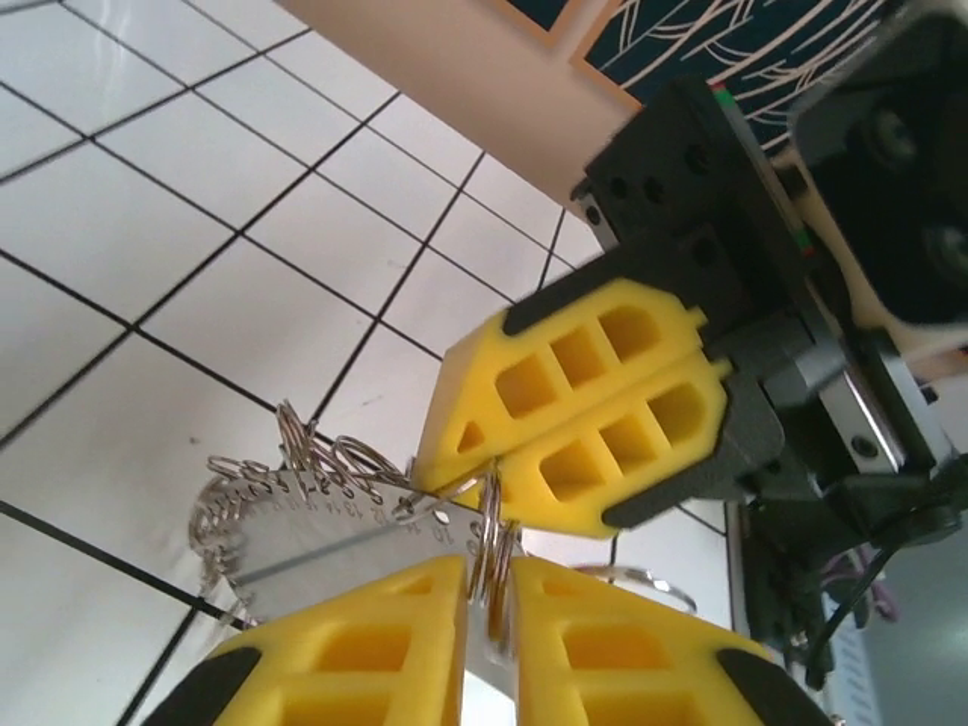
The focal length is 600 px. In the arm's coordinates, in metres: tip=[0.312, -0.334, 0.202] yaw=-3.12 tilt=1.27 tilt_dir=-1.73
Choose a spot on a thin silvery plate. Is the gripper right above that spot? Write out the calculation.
Thin silvery plate: pixel (310, 530)
Going straight down, the gripper lands: below the picture
Gap right in the picture ≈ -0.020 m
Gap up in the picture ≈ 0.023 m
Picture right, in the arm's axes = (cos(yaw), sin(yaw)) = (cos(-3.12), sin(-3.12)) = (-1.000, -0.022)
Picture up, in the arm's axes = (-sin(yaw), cos(yaw)) = (0.022, -1.000)
Move = gap right × picture right + gap up × picture up = -0.020 × (-1.000, -0.022) + 0.023 × (0.022, -1.000) = (0.021, -0.023) m
New position = tip + move = (0.312, -0.334) + (0.021, -0.023) = (0.333, -0.357) m
Distance to move = √(0.021² + (-0.023)²) = 0.031 m
Lined up (within 0.02 m)? 0.031 ≥ 0.02, so no
